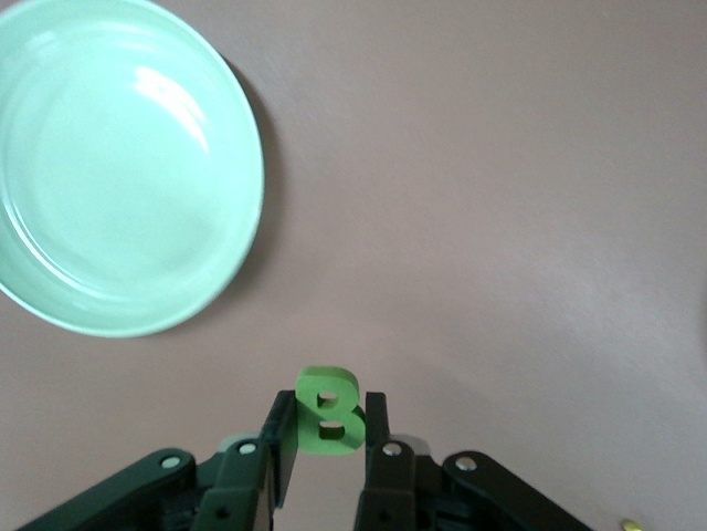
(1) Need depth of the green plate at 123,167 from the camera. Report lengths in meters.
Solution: approx. 0.273 meters
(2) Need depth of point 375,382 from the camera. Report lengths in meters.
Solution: approx. 0.288 meters
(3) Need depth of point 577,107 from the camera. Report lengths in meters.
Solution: approx. 0.255 meters
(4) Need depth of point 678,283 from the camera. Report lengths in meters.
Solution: approx. 0.267 meters
